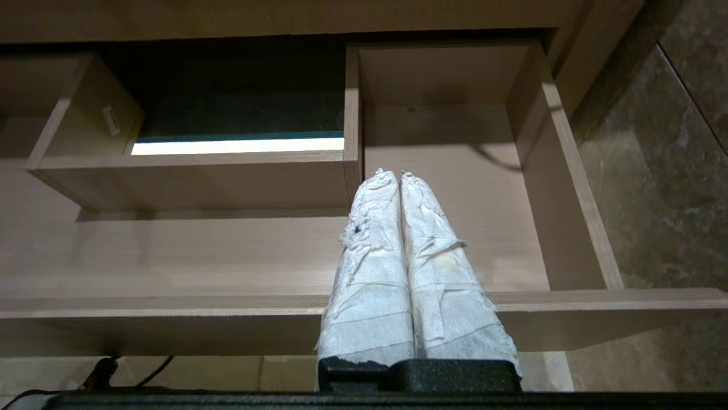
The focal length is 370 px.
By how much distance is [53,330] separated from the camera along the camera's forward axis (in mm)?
328

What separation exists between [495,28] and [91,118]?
1.947ft

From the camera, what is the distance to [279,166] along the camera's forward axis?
0.452 m

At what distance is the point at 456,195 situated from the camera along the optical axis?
1.792ft

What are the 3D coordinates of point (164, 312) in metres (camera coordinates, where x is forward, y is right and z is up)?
(0.289, -0.159, -0.083)

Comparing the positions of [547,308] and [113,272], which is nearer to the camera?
[547,308]

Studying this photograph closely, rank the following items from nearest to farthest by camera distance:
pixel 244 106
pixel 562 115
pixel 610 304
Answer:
pixel 610 304 < pixel 562 115 < pixel 244 106

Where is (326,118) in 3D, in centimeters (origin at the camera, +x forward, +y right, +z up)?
(67.7, -7.3, 16.3)

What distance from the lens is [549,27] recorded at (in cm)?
48.0

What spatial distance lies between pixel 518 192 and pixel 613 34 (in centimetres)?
23.5

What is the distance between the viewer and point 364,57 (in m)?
0.541

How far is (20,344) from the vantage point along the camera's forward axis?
15.12 inches

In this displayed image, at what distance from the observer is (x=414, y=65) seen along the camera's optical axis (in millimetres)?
551

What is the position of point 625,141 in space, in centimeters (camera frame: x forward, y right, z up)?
(49.7, 35.5, 9.0)

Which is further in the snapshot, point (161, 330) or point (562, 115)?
point (562, 115)

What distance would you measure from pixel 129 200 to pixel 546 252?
1.912ft

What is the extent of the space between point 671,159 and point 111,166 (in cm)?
67.1

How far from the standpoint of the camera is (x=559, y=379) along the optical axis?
0.654m

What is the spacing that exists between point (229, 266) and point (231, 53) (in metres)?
0.496

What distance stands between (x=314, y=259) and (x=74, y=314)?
0.272 meters

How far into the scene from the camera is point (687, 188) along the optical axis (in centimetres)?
40.4

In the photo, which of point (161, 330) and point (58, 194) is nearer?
point (161, 330)

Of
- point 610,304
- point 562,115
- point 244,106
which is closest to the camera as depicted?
point 610,304
